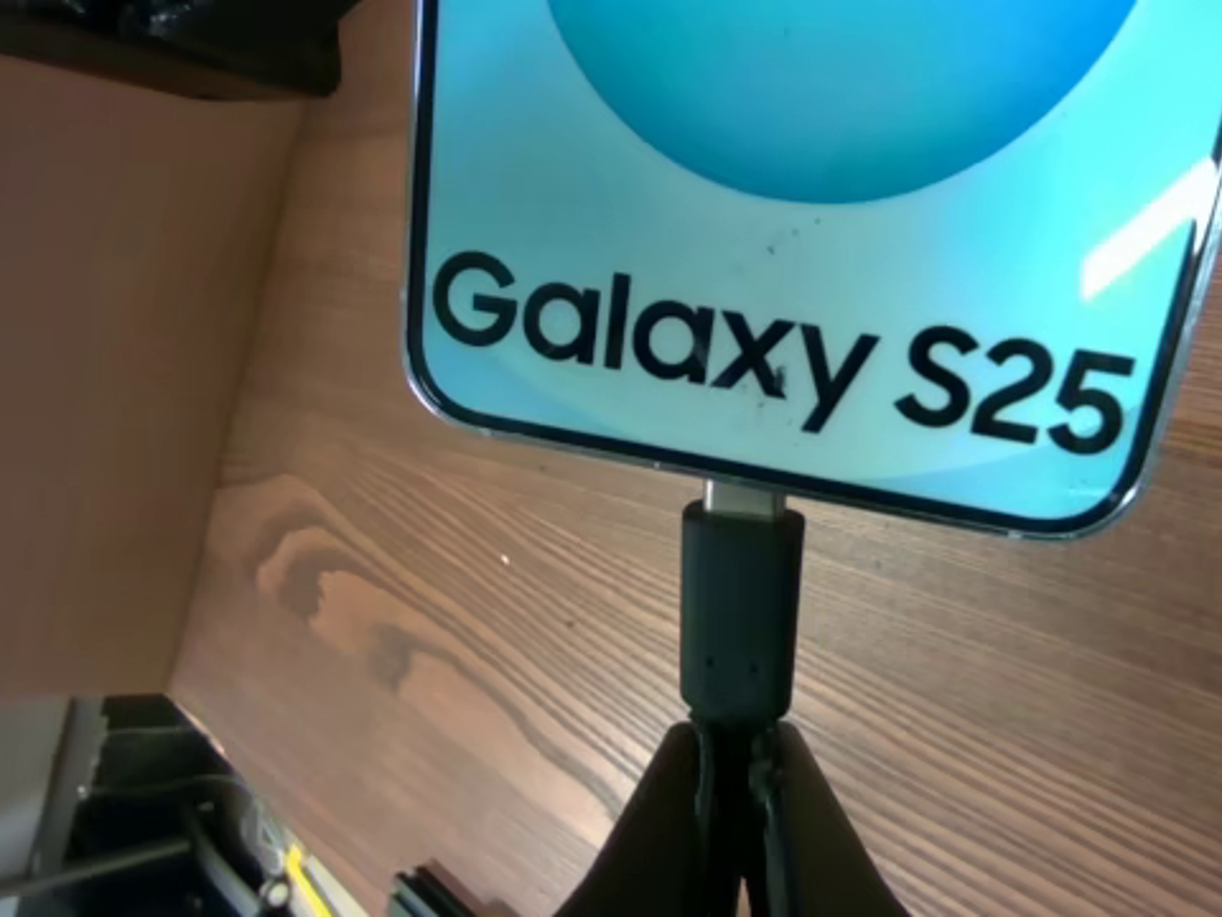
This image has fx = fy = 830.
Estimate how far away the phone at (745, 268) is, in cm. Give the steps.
Real size ≈ 6.3 cm
Edge pixels: (408, 268), (1210, 268)
Apparent size = 1210 - 408 = 802 px
Distance = focal length · real size / apparent size = 830 · 6.3 / 802 = 6.5 cm
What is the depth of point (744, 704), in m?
0.086
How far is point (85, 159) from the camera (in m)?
0.611
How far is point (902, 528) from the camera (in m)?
0.353
